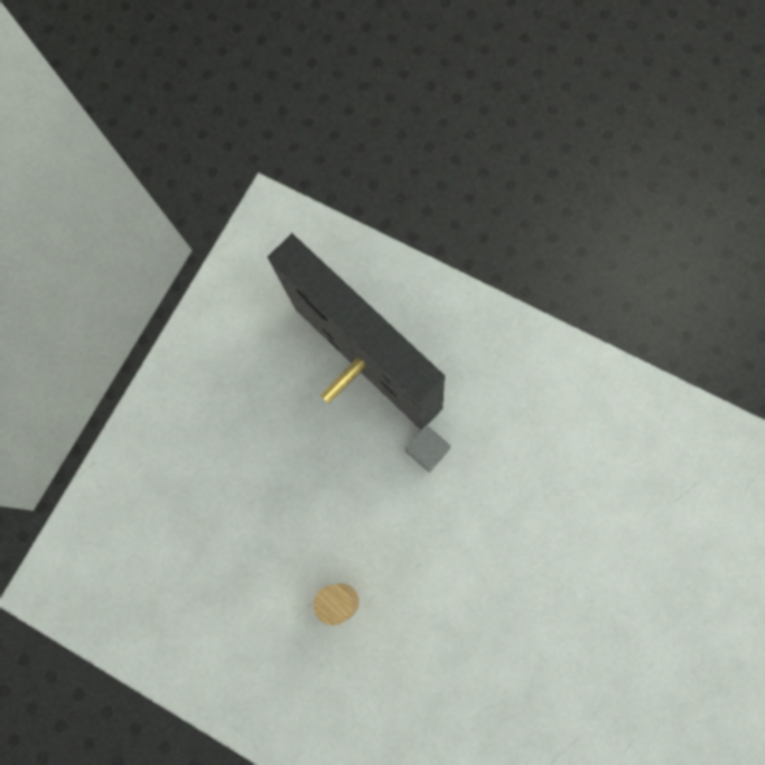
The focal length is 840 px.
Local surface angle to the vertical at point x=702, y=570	90°
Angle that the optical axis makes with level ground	77°
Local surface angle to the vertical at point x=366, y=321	90°
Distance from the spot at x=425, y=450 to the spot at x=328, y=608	181 millimetres
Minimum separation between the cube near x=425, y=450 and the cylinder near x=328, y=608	139 millimetres
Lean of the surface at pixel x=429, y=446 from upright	90°
